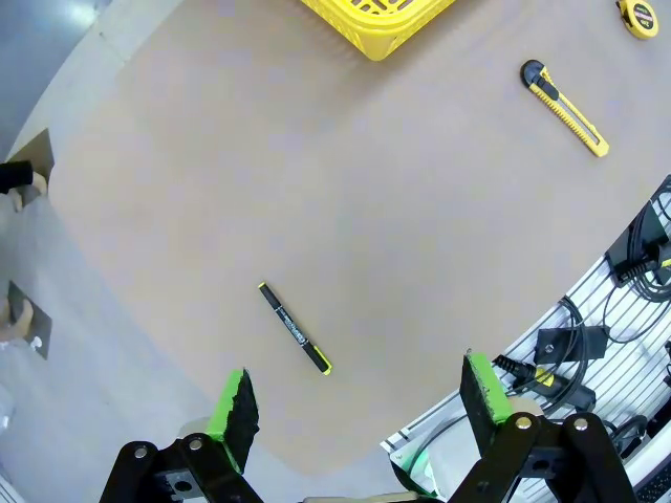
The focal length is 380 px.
Q: How far into the scene is the yellow-and-black utility knife at x=565, y=108, counting from the camera?
A: 14.3 inches.
Q: Please report the distance between the lens and the spot at x=100, y=425.
A: 62.0 inches.
Q: In terms of distance from the camera, by what margin does the spot at x=48, y=436 exceed the spot at x=281, y=383?
A: 47.3 inches.
Q: How far off is the yellow-and-black utility knife at x=565, y=108 from the spot at x=100, y=425?
A: 86.7 inches.
Q: camera to the spot at x=543, y=357 distance pls
A: 21.6 inches.
Q: quick q: the spot at x=246, y=162 under 10 inches from the cam? Answer yes or no.
A: No.
Q: I want to know how far the spot at x=48, y=436 is from the spot at x=246, y=162.
A: 94.8 inches.
